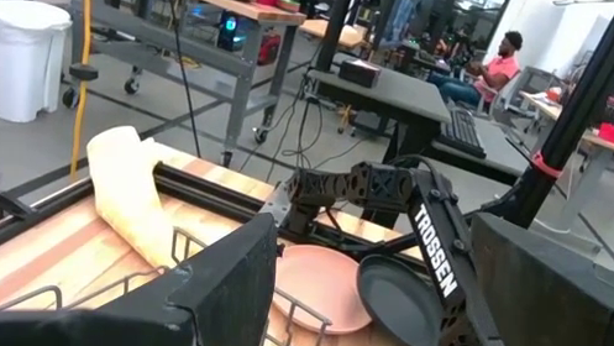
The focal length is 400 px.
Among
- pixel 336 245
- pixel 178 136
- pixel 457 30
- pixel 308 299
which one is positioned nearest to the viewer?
pixel 308 299

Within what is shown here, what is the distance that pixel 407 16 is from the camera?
1.344m

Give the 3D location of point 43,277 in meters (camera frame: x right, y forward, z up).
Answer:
(-0.361, 0.585, -0.144)

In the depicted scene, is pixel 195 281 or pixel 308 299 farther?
pixel 308 299

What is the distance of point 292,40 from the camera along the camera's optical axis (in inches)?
119.83

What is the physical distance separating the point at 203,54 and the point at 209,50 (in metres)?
0.054

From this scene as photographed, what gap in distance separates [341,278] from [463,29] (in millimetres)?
5845

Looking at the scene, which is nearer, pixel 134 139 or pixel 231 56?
pixel 134 139

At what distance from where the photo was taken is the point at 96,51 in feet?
10.026

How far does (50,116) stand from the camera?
115.43 inches

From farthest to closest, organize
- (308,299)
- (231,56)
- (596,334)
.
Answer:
(231,56), (308,299), (596,334)

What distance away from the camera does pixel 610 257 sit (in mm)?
3239

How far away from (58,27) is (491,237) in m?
3.085

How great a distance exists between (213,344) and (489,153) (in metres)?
1.359

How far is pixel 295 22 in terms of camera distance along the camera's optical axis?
2855mm

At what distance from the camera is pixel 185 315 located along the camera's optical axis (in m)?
0.059

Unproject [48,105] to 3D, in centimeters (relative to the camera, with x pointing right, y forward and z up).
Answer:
(-177.8, 291.5, 46.8)

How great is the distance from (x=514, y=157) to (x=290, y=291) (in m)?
1.023

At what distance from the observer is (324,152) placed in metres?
3.567

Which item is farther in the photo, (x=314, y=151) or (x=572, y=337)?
(x=314, y=151)

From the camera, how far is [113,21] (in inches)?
110.04

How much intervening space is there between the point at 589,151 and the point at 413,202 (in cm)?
352.4

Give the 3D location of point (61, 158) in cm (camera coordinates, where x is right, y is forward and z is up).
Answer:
(-146.2, 251.9, 8.6)
